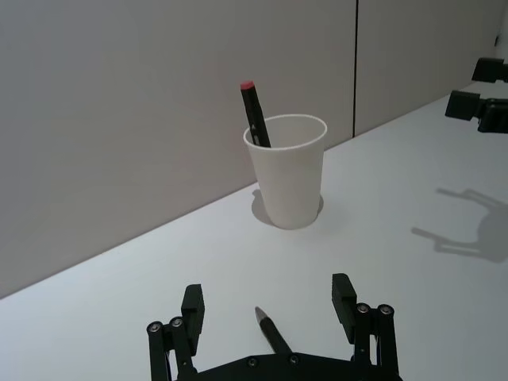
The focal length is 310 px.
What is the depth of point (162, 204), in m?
0.401
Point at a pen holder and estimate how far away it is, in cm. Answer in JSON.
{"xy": [288, 168], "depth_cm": 31.2}
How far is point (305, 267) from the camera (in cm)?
32.7
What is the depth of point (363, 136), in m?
0.546
